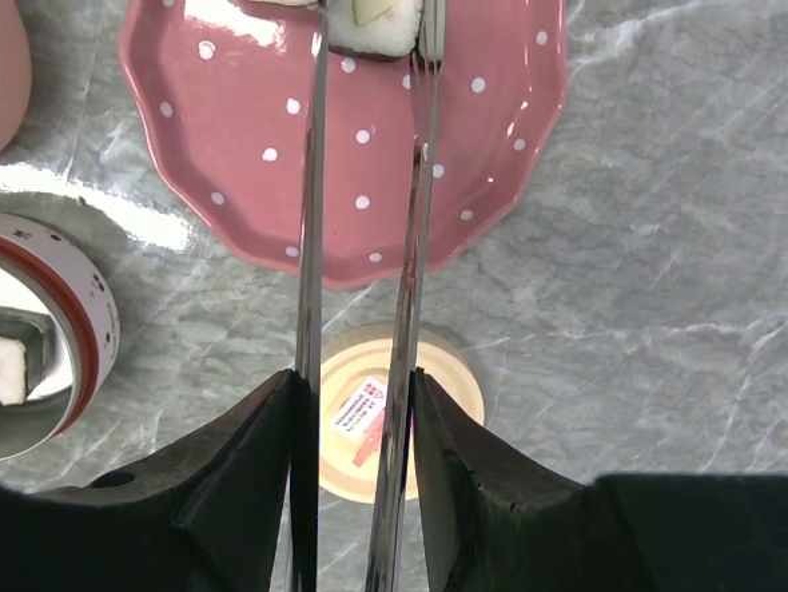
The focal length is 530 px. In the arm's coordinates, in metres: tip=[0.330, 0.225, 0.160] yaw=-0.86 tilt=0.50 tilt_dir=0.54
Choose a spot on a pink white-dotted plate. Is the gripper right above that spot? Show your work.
Pink white-dotted plate: at (219, 70)
Spot straight below the gripper: (340, 258)
Offset right in the image ~ -0.052 m
Offset up in the image ~ 0.090 m
Image right, in the arm's axes = (cos(yaw), sin(yaw)) = (cos(-0.86), sin(-0.86)) = (0.652, -0.758)
Image up, in the arm's axes = (-sin(yaw), cos(yaw)) = (0.758, 0.652)
Move = offset right * image right + offset up * image up = -0.052 * (0.652, -0.758) + 0.090 * (0.758, 0.652) = (0.034, 0.098) m
Target = tip + move = (0.330, 0.225) + (0.034, 0.098) = (0.364, 0.323) m
Distance to move = sqrt(0.034**2 + 0.098**2) = 0.104 m
Lined up (within 0.02 m)? 0.104 >= 0.02, so no
